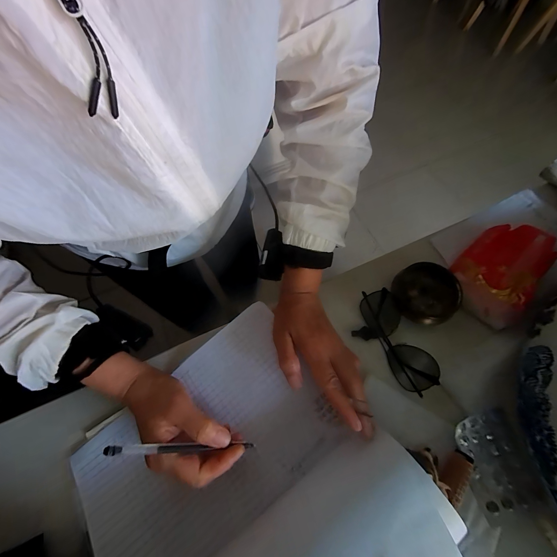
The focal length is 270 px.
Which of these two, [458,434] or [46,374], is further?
[458,434]

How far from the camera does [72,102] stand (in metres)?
0.141

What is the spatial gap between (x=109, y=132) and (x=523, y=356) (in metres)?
0.437

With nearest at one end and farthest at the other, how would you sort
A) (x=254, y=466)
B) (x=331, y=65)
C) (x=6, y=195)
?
1. (x=6, y=195)
2. (x=331, y=65)
3. (x=254, y=466)

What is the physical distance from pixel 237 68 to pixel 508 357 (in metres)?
0.430

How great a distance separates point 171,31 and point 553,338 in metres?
0.435

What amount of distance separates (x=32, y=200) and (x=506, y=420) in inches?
19.61

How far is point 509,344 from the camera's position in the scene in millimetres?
343

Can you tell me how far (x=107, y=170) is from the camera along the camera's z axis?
0.176m

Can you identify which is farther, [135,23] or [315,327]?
[315,327]

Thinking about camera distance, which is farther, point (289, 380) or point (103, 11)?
point (289, 380)

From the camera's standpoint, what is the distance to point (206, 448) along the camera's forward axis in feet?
0.841

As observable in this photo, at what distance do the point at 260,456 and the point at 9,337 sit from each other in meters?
0.279

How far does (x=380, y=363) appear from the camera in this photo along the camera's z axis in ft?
1.151

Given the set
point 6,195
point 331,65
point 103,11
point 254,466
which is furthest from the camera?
point 254,466

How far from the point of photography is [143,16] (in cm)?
13.0

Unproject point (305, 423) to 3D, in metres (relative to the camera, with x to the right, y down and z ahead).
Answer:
(0.031, 0.170, 0.314)

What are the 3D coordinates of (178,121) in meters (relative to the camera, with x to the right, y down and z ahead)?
(-0.063, -0.099, 0.168)

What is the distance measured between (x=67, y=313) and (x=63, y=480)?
7.92 inches

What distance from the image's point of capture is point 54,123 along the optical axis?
153 millimetres

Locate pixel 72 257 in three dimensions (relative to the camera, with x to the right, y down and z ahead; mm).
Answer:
(-509, -51, 663)

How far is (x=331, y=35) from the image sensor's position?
0.731 feet

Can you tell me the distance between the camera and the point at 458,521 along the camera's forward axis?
23.5 centimetres
